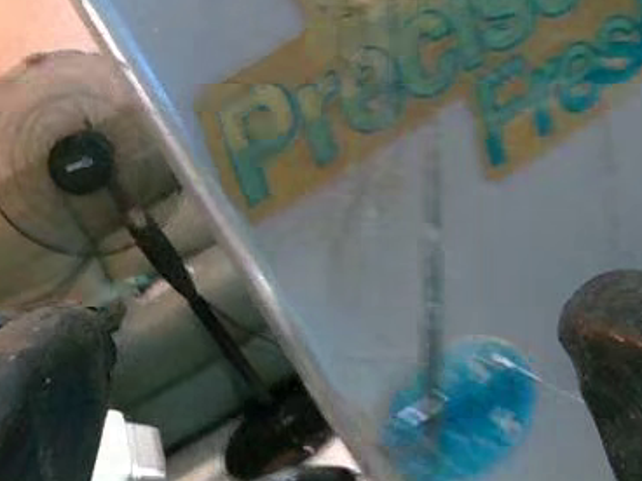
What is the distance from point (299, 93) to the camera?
0.20 m

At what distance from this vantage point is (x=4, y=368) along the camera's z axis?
0.234ft

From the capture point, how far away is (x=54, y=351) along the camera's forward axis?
78 millimetres

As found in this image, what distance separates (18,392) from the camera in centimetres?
6.8

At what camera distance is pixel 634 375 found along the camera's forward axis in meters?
0.08

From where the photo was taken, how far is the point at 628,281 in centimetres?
9.4

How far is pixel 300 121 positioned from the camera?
204 mm

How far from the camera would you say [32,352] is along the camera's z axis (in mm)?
75
